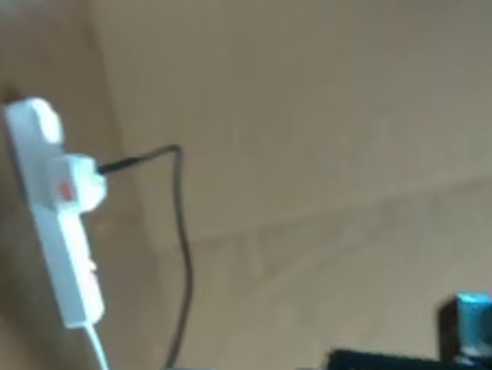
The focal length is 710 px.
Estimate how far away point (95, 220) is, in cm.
80.4
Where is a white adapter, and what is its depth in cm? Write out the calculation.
Pixel: (64, 180)
Edge pixels: (40, 100), (102, 312)
Size in pixels = √((102 − 40)² + (312 − 100)²) = 221 px
True size ≈ 20.1 cm
Depth = focal length × true size ÷ size in pixels = 710 × 20.1 ÷ 221 = 64.6 cm
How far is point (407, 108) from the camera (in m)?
0.95
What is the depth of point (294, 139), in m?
0.98
